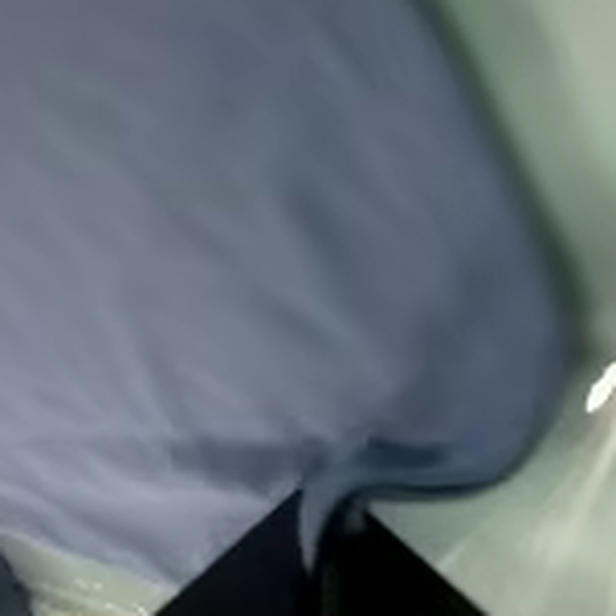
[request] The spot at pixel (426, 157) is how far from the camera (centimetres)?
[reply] 14.3
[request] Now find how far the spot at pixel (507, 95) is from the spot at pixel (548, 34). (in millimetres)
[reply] 11
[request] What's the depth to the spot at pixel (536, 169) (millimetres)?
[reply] 136
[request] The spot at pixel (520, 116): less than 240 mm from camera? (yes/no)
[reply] yes
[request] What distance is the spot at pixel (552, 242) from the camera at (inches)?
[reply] 5.6
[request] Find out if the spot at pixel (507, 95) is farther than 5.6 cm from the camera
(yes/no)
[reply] yes
